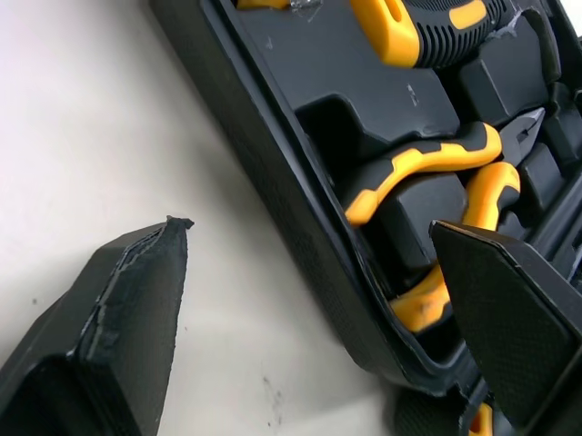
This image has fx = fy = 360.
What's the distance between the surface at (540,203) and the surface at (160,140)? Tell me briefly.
Around 6.0 inches.
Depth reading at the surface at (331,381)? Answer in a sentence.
The depth is 4.5 inches.
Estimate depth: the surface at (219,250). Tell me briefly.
Maybe 4.1 inches.
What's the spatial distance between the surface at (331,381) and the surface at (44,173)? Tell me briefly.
Estimated: 4.0 inches.
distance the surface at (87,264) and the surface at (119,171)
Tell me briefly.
Roughly 1.5 inches in a straight line.
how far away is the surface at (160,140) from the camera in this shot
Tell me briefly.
Around 4.0 inches.
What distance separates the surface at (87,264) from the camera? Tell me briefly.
Estimated at 2.6 inches.
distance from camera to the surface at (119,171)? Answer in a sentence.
I'd say 3.7 inches.
